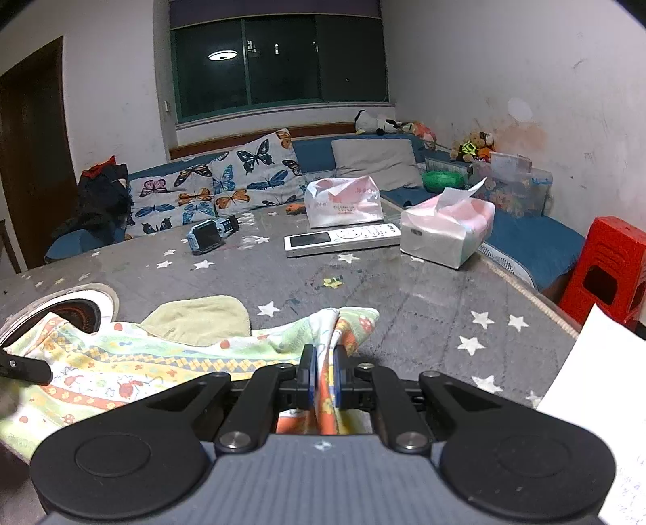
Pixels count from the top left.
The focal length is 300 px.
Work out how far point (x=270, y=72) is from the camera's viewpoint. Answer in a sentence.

The camera is 7.5 ft from point (x=270, y=72).

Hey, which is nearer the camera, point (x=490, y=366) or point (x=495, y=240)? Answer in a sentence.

Point (x=490, y=366) is the nearer one.

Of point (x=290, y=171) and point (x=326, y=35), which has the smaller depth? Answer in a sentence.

Point (x=290, y=171) is the nearer one.

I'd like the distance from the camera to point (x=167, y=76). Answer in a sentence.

I'd estimate 5.9 ft.

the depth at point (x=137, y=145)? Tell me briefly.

Estimated at 5.6 ft.

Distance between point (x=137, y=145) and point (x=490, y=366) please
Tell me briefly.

About 7.6 ft apart.

